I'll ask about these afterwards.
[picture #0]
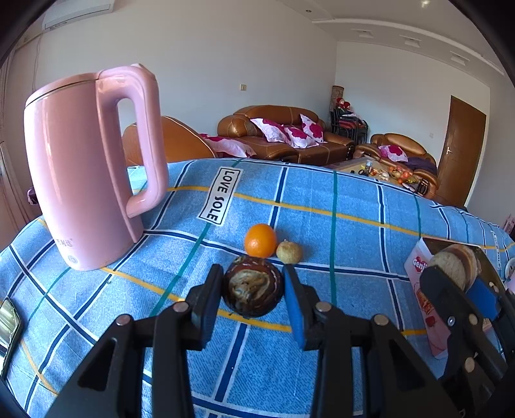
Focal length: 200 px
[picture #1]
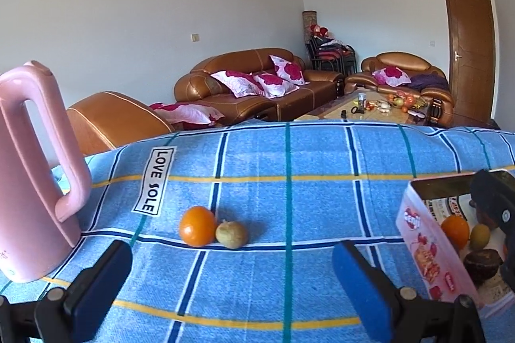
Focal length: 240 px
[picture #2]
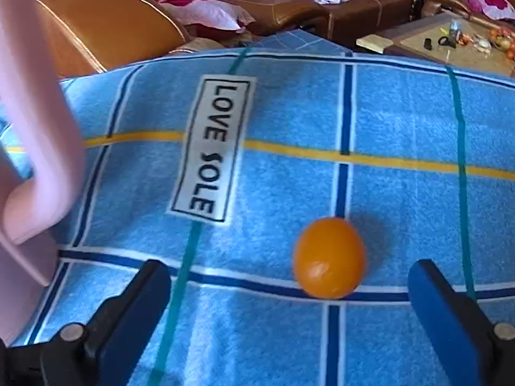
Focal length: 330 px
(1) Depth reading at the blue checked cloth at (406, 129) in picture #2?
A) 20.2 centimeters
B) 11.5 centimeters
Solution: A) 20.2 centimeters
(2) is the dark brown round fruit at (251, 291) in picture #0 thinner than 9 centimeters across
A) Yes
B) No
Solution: A) Yes
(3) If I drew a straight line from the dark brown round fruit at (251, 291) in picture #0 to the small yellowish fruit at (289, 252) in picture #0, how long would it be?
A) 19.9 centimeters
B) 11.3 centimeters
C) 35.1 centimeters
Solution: B) 11.3 centimeters
